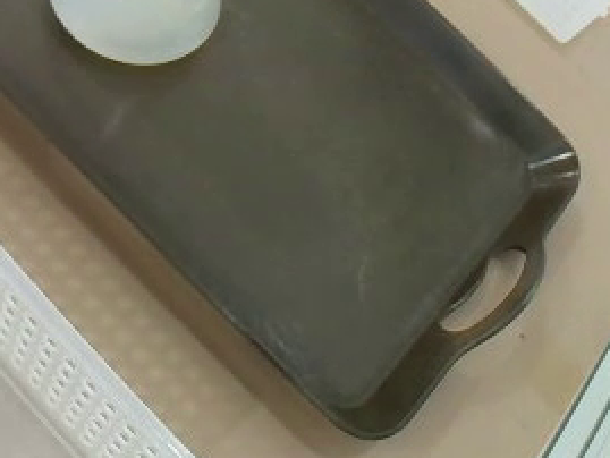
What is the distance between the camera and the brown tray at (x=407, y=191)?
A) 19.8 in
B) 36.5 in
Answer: A)
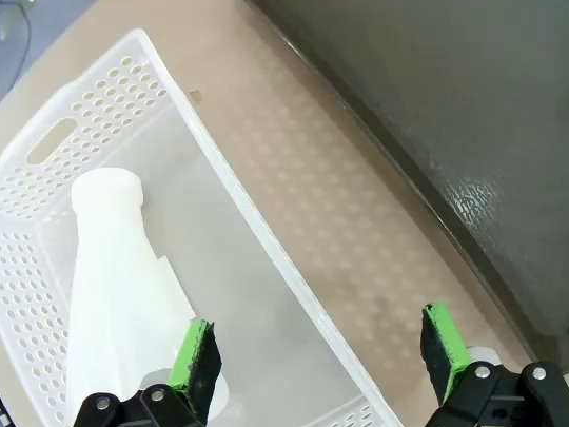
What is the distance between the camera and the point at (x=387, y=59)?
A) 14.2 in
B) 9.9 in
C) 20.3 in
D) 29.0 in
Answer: B)
